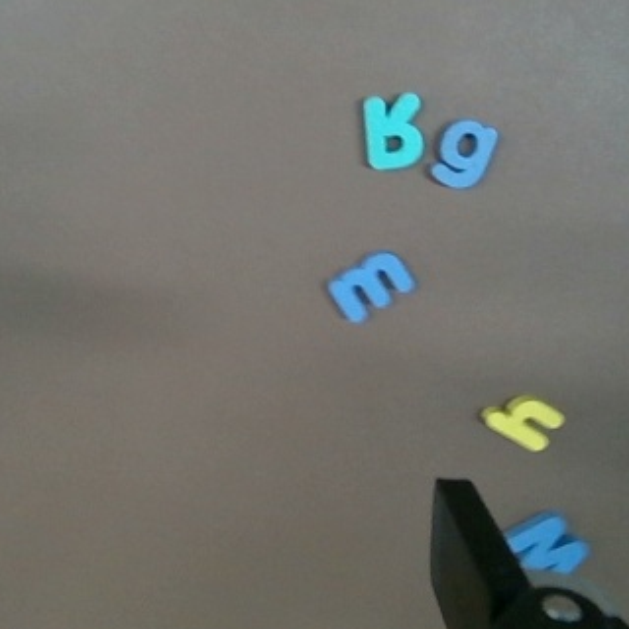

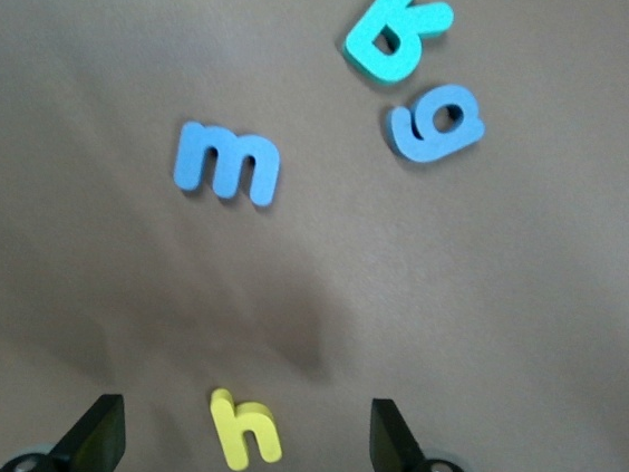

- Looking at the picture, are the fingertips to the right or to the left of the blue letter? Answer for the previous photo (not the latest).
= left
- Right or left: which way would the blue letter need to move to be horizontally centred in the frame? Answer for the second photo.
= right
